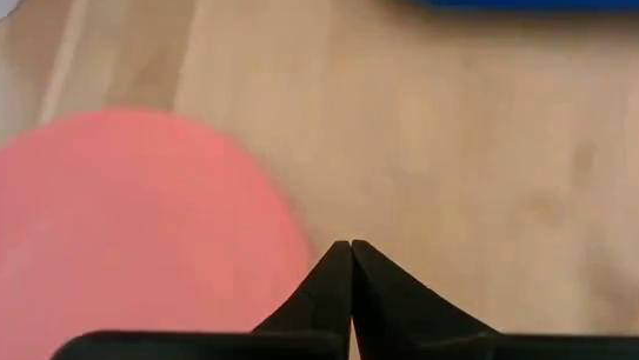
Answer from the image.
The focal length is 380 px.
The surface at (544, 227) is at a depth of 8.2 inches.
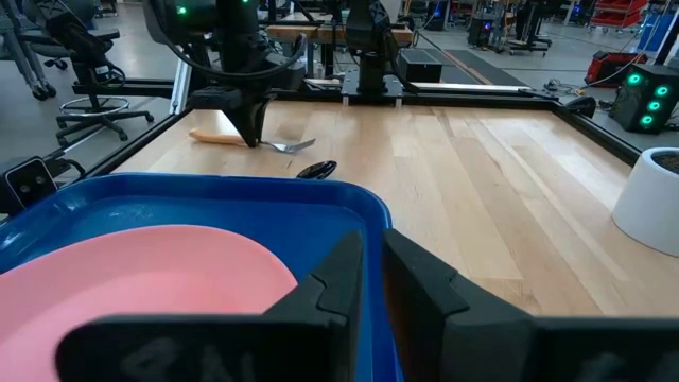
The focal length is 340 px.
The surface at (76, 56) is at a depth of 27.0 inches.
